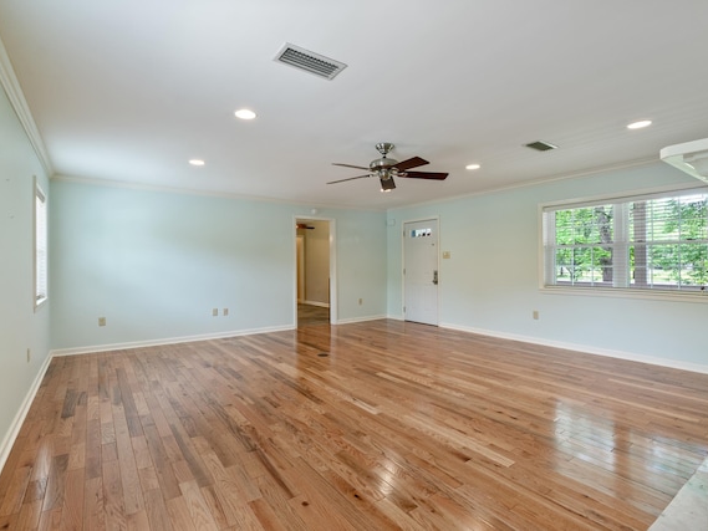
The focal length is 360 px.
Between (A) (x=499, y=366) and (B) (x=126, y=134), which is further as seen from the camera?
(A) (x=499, y=366)

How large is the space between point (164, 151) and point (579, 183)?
5063 millimetres

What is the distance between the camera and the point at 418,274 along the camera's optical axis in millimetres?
7197

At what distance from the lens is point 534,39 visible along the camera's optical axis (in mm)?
1926

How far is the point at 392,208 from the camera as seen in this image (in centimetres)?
767

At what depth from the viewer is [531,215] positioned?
5.33 meters

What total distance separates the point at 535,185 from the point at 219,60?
4.66 metres

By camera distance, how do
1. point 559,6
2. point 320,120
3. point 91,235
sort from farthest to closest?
point 91,235
point 320,120
point 559,6

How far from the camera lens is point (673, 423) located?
8.79ft

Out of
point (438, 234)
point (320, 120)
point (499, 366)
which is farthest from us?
point (438, 234)

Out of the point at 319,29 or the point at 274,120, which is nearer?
the point at 319,29

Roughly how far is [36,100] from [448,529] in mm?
3729

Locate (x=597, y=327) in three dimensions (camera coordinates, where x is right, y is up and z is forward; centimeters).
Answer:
(314, -80, 469)

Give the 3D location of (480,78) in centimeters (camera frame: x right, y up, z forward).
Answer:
(81, 120, 233)

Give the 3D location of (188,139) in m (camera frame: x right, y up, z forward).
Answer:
(-1.56, 1.18, 3.43)

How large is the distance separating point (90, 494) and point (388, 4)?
2.84 m

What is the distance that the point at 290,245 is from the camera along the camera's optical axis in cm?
663

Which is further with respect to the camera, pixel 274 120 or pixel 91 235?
pixel 91 235

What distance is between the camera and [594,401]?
3.13 meters

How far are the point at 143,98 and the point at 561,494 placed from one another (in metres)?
3.56

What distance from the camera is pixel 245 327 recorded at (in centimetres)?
614

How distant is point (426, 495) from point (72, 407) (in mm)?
2990

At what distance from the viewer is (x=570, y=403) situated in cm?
307
